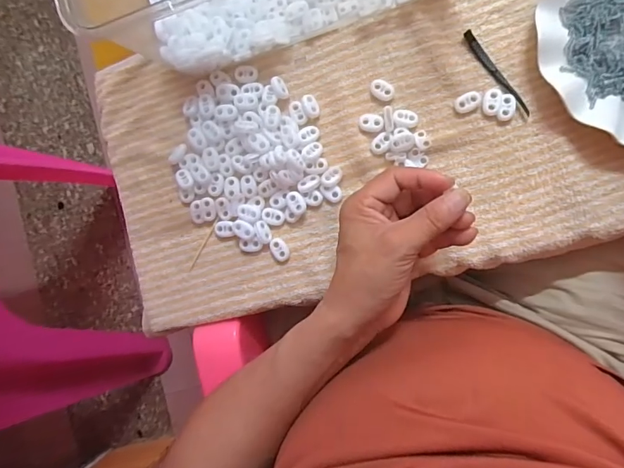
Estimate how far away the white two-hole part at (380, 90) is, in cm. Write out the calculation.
Edges: (370, 90), (394, 90)
Actual size across the line of sight: about 2.1 cm
Apparent size = 394 - 370 = 24 px
Focal length: about 410 px
Distance from the camera = focal length * actual size / apparent size = 410 * 2.1 / 24 = 35.9 cm
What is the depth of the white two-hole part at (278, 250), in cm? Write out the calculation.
Edges: (273, 238), (285, 261)
Actual size across the line of sight: about 2.4 cm
Apparent size = sqrt((285 - 273)^2 + (261 - 238)^2) = 26 px
Distance from the camera = focal length * actual size / apparent size = 410 * 2.4 / 26 = 37.8 cm
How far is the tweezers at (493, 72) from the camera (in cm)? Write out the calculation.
Edges: (464, 32), (528, 118)
Actual size across the line of sight: about 9.2 cm
Apparent size = sqrt((528 - 464)^2 + (118 - 32)^2) = 107 px
Distance from the camera = focal length * actual size / apparent size = 410 * 9.2 / 107 = 35.3 cm
